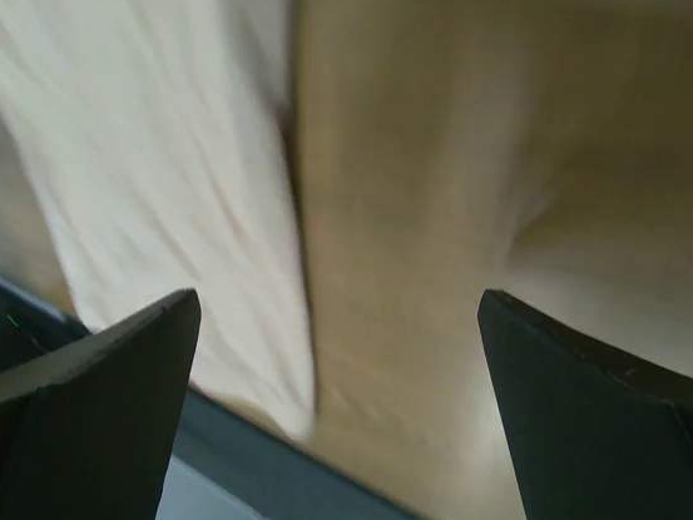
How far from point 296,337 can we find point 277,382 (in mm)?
38

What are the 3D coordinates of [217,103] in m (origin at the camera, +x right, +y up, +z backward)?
(-0.051, 0.061, -0.192)

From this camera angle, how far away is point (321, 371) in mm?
239

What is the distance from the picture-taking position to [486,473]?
0.676ft

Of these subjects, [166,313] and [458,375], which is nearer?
[166,313]

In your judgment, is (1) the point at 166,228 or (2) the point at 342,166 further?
(1) the point at 166,228

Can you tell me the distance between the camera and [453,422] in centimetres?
20.4

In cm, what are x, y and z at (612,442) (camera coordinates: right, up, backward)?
(4.1, -2.8, -7.5)

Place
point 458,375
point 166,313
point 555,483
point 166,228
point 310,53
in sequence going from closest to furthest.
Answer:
1. point 555,483
2. point 166,313
3. point 310,53
4. point 458,375
5. point 166,228

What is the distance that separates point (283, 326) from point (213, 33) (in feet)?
0.421

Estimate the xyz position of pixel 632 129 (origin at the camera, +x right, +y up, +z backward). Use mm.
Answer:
(69, 31, -120)

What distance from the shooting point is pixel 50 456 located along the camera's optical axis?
71mm

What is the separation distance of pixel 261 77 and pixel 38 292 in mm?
346

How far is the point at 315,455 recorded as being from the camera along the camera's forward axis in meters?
0.281

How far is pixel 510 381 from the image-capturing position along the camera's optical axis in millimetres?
117

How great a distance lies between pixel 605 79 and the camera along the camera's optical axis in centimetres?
11.8

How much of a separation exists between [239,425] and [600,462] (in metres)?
0.269

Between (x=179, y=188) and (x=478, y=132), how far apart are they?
147mm

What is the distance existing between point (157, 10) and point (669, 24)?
0.549 feet

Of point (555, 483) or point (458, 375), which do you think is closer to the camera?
point (555, 483)

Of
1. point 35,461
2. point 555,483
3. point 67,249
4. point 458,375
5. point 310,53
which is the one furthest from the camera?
point 67,249

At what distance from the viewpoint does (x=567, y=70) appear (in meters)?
0.122

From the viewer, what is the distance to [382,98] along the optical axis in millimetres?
152
